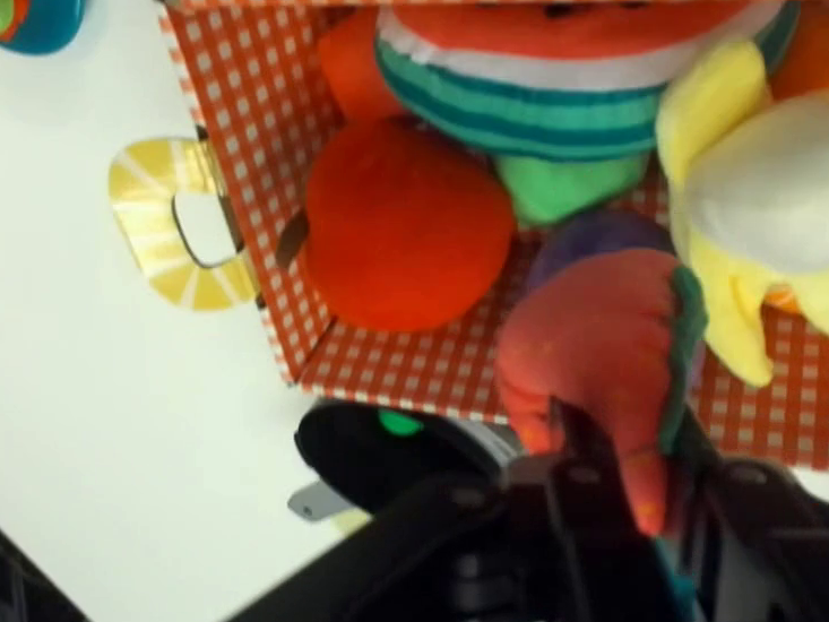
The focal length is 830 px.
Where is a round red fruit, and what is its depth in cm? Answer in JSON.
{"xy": [412, 234], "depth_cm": 29.0}
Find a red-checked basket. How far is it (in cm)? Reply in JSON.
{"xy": [744, 420], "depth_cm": 31.6}
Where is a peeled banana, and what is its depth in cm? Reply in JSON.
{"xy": [791, 190], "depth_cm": 21.4}
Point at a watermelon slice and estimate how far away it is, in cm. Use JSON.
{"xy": [526, 118], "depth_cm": 26.7}
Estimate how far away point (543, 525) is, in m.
0.121
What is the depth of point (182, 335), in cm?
54.5
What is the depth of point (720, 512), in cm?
11.7
